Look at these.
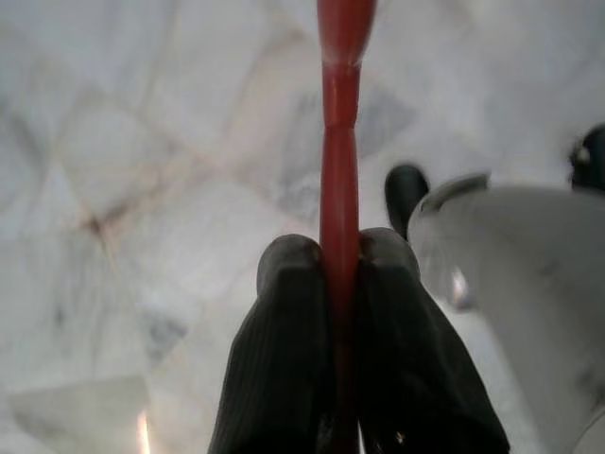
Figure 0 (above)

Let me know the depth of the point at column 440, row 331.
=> About 6.3 centimetres from the camera.
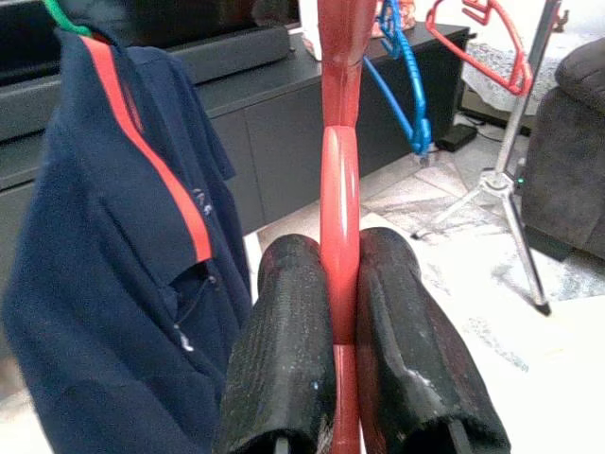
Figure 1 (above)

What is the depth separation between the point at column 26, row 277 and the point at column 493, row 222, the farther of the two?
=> Roughly 106.7 centimetres.
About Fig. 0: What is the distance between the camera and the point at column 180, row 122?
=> Around 63.9 centimetres.
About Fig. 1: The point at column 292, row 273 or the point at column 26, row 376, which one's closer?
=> The point at column 292, row 273 sits closer.
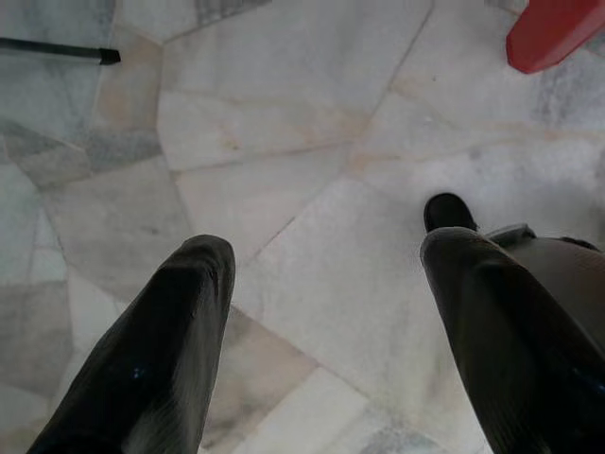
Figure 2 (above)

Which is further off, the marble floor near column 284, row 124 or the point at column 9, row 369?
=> It's the point at column 9, row 369.
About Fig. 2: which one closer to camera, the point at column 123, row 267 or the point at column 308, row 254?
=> I'd say the point at column 308, row 254.
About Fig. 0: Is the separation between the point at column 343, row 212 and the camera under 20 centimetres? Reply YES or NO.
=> YES
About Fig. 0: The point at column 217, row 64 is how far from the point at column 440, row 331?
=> It's about 63.8 centimetres.
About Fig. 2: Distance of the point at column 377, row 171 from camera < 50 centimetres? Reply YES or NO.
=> NO
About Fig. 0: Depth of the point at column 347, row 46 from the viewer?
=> The point at column 347, row 46 sits about 8.4 centimetres away.
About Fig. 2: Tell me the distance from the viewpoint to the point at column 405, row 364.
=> Close to 66.9 centimetres.
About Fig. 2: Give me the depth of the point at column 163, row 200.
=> The depth is 74.9 centimetres.
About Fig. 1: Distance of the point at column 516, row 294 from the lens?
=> Maybe 106.5 centimetres.
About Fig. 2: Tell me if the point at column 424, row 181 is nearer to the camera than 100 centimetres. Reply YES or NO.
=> YES
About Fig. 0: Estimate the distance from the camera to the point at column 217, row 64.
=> It's about 61.5 centimetres away.
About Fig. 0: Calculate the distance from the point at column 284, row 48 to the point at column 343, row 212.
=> That's roughly 58.6 centimetres.
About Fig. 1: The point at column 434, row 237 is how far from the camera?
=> I'd estimate 126.1 centimetres.
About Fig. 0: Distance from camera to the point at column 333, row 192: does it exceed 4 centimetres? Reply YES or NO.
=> YES
